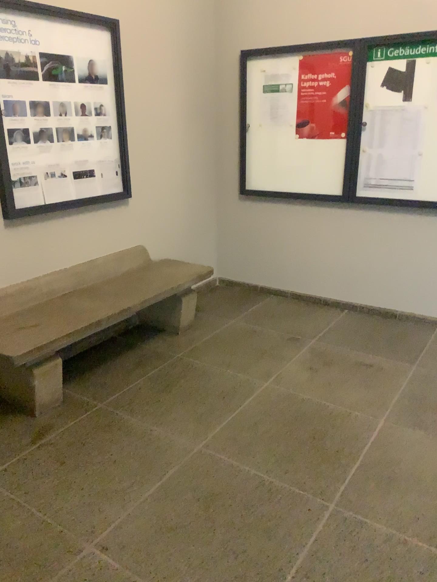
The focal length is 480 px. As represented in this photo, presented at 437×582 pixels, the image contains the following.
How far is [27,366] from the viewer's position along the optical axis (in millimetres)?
2389

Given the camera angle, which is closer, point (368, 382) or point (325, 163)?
point (368, 382)

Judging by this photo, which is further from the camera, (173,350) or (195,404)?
(173,350)

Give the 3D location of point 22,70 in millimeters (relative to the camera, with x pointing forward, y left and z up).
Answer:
(2639, 1065, 1172)

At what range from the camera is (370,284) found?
3.80 meters

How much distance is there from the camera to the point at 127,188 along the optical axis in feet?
11.1

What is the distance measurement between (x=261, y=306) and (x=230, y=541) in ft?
7.80

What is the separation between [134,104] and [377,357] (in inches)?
93.3

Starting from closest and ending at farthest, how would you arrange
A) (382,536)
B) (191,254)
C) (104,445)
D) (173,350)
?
(382,536) < (104,445) < (173,350) < (191,254)

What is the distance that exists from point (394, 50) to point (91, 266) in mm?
2509

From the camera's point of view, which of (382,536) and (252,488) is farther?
(252,488)

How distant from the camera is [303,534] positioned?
184 cm

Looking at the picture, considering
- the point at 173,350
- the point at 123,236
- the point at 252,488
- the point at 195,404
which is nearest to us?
the point at 252,488

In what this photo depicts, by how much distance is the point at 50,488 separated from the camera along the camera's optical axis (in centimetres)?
207

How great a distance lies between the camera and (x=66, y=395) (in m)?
2.78

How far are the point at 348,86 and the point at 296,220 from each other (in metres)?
1.08

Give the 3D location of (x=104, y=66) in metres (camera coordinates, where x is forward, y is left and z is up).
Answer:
(3.09, 0.72, 1.40)

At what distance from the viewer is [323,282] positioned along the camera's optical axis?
4023 millimetres

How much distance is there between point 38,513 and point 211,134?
320 cm

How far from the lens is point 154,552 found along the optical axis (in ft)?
5.79

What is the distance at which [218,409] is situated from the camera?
8.65 feet

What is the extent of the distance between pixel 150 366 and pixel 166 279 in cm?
63

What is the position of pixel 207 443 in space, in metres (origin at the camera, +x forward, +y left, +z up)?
(2.35, 0.05, -0.77)
